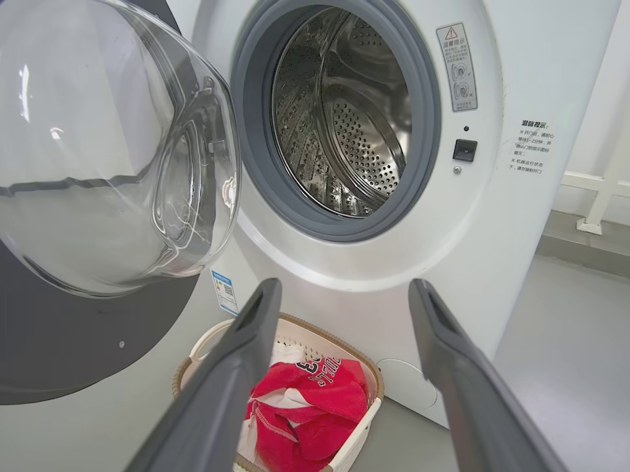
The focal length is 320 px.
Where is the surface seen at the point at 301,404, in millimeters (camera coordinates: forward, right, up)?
(452, -21, -246)

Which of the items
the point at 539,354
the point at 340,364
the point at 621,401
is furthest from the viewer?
the point at 539,354

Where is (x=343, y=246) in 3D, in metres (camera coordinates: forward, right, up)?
(0.555, 0.048, -0.019)

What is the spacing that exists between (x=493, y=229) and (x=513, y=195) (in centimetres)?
4.5

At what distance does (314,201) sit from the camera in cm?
63.5

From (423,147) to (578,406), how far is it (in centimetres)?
65.0

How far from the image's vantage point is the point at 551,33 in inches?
11.25

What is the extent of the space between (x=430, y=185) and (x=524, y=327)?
0.648 meters

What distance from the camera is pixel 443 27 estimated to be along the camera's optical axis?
13.85 inches

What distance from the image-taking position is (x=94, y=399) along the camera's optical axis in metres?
0.667

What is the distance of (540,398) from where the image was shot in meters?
0.623

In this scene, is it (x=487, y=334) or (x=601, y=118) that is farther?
(x=601, y=118)

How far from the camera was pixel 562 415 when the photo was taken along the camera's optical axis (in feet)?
1.912

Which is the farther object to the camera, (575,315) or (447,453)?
(575,315)

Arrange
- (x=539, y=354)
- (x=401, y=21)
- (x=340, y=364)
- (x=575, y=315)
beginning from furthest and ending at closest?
(x=575, y=315) → (x=539, y=354) → (x=340, y=364) → (x=401, y=21)

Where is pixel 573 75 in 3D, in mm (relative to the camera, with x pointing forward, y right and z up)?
(286, 236, 148)

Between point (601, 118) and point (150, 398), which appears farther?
point (601, 118)

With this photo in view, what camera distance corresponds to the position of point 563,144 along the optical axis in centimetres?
30.6

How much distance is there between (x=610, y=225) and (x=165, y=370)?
1580mm

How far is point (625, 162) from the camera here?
998mm

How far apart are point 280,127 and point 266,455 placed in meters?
0.574

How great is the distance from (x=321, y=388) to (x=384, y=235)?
0.256 metres

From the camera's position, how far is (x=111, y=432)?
0.597 m
